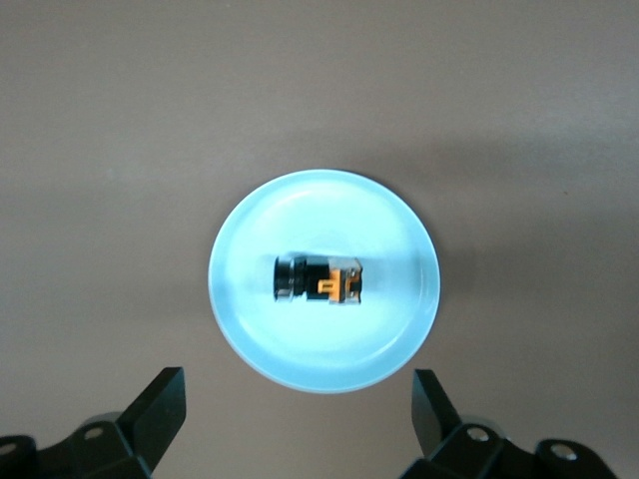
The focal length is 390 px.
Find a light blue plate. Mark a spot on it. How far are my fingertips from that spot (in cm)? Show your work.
Where the fingertips would meet: pixel (298, 389), depth ≈ 16.4 cm
Light blue plate: pixel (314, 346), depth ≈ 33.5 cm
Forward = object depth - fingertip depth = 33.5 - 16.4 = 17.1 cm
Right of the fingertips ≈ 0.3 cm
Down from the fingertips ≈ 2.7 cm
Distance = √(forward² + right² + down²) = √(17.1² + 0.3² + 2.7²) = 17.3 cm
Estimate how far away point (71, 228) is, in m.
0.336
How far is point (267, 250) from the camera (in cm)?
31.8
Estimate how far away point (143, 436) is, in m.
0.116
